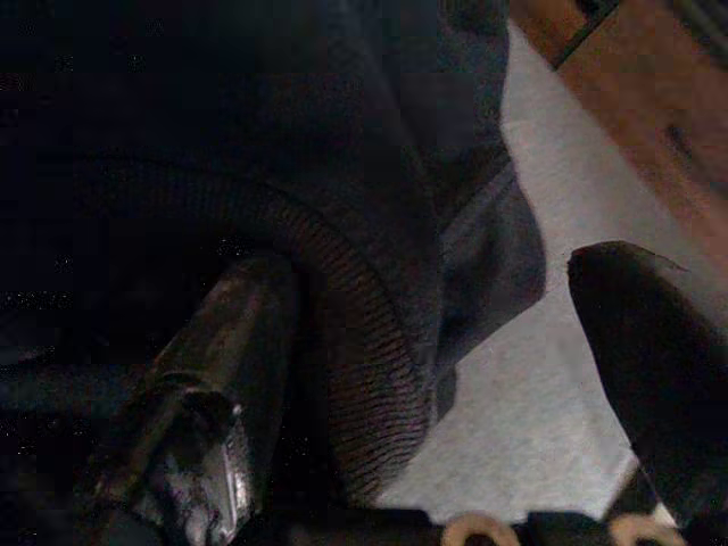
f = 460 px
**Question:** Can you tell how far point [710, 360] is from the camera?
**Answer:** It's roughly 64 mm from the lens.

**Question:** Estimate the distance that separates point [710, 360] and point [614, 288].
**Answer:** Roughly 24 mm.

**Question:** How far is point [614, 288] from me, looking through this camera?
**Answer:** Its depth is about 86 mm.

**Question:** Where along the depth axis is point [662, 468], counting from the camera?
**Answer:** Somewhere near 71 mm.

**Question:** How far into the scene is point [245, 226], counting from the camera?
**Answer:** Roughly 95 mm.

